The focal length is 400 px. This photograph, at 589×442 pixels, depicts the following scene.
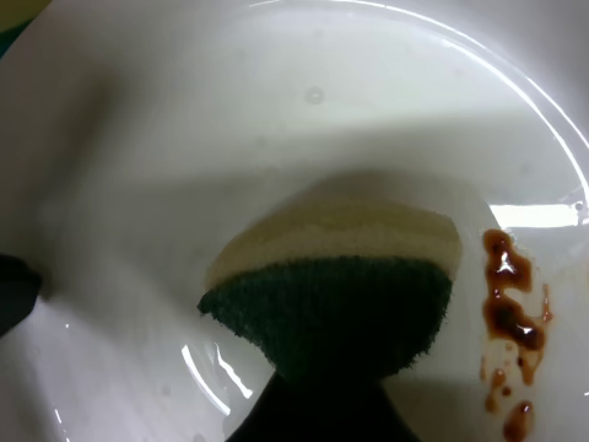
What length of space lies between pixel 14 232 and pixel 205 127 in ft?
0.208

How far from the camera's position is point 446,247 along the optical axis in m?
0.086

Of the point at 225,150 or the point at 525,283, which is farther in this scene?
the point at 225,150

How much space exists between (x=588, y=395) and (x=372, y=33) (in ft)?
0.321

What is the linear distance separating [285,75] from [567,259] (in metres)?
0.081

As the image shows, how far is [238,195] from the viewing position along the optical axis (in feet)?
0.352

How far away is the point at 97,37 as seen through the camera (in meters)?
0.104

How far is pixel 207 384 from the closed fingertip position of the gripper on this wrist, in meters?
0.034

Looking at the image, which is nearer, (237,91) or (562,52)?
(562,52)

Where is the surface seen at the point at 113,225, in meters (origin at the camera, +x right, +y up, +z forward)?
(-0.051, -0.001, 0.117)

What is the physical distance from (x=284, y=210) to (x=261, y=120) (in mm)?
26

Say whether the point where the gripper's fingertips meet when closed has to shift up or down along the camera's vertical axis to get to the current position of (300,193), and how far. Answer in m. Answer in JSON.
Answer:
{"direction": "up", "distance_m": 0.041}

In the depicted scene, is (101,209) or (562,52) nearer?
(562,52)

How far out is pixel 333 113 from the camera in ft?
0.330

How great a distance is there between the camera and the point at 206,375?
10.9cm

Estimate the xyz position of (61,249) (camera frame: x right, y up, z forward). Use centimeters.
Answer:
(-6.7, -0.8, 11.9)

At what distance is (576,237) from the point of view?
8.4cm

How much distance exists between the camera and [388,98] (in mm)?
97

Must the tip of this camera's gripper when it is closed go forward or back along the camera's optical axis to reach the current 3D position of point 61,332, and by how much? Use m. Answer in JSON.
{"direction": "forward", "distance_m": 0.025}

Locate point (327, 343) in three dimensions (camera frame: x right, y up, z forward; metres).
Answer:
(0.006, -0.022, 0.071)

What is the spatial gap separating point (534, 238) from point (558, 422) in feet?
0.136

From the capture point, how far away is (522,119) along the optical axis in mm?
88

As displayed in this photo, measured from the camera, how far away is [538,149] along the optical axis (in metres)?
0.087

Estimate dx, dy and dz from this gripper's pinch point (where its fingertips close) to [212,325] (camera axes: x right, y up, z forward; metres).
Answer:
(-0.029, 0.006, 0.013)
